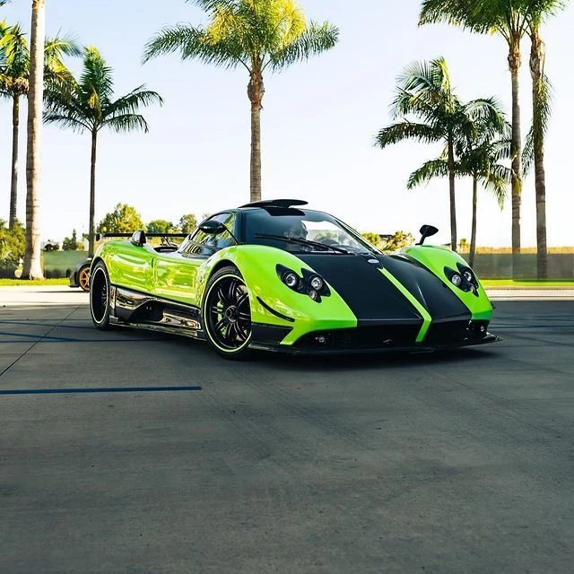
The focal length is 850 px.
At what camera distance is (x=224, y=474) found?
11.6 feet

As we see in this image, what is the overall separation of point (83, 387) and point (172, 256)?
104 inches

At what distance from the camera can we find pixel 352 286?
265 inches

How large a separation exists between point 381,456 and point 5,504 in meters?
1.64

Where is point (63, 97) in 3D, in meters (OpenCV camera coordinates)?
(-10.32, -8.75, 39.09)

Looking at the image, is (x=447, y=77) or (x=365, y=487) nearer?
(x=365, y=487)

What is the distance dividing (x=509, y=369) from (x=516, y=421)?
78.0 inches

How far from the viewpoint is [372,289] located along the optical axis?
267 inches

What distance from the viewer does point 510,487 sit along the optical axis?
3.35m

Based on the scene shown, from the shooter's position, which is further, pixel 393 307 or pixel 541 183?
pixel 541 183

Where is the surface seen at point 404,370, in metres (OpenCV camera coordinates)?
(0.90, 0.64, 6.50)

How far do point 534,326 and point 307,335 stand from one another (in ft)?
16.6

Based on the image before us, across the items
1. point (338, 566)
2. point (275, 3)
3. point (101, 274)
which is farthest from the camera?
point (275, 3)

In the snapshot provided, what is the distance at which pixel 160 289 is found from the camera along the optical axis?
8.33 metres

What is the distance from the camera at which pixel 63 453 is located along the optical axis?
3.93 meters

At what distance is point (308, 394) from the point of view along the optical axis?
18.1 ft

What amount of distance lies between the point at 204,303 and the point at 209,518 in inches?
176

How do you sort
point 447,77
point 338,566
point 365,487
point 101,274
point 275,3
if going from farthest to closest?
point 447,77 > point 275,3 > point 101,274 > point 365,487 > point 338,566

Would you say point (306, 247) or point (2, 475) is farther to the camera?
point (306, 247)

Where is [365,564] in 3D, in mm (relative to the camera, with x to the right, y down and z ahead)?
(235, 830, 2535)

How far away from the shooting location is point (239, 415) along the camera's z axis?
189 inches

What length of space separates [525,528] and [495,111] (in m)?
36.4

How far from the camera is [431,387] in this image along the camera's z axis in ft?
18.8
